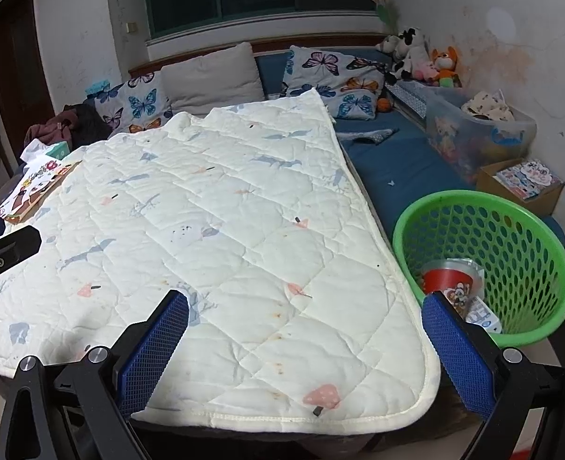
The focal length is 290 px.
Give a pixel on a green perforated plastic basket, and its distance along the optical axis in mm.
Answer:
(490, 268), 414 mm

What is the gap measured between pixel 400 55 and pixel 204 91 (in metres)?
1.201

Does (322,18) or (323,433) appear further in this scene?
(322,18)

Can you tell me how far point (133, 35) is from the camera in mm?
1737

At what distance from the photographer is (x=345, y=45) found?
1737 mm

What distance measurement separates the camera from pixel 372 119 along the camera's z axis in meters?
1.402

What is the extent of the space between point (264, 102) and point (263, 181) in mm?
375

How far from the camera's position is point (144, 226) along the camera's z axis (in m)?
0.367

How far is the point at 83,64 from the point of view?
154.5 centimetres

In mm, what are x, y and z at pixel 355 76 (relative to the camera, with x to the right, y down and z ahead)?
(409, -878, 1462)

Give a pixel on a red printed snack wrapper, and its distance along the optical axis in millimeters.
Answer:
(451, 280), 340 millimeters

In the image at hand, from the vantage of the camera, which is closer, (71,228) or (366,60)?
(71,228)

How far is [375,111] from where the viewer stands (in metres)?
1.437

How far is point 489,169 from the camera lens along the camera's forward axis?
0.742 m

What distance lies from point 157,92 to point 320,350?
6.069 ft

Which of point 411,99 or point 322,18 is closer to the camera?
point 411,99

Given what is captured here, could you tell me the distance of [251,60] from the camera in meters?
1.492

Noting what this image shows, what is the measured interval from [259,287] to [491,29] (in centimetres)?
132.8

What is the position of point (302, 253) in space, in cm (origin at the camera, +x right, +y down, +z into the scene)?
(2.0, 2.4, 29.6)
